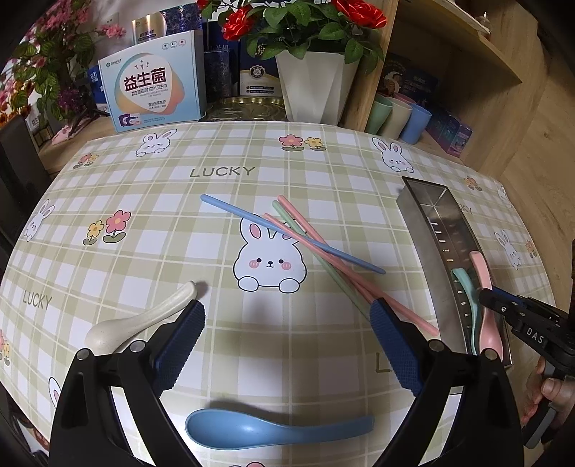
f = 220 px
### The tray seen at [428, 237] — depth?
21.5 centimeters.

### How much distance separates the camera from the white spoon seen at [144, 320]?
16.5 centimeters.

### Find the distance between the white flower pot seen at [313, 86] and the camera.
33.8 centimeters.

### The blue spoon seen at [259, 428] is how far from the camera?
12.2 centimeters.

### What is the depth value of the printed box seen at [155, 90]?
36.4 centimeters.

